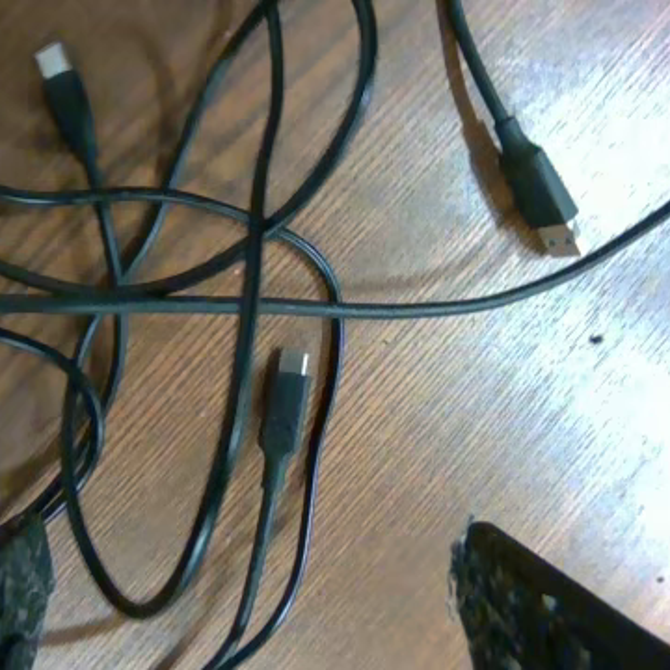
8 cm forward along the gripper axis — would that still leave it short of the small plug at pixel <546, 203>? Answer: yes
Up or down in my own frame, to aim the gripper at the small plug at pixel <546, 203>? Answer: up
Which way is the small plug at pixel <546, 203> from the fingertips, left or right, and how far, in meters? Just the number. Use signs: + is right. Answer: +0.088
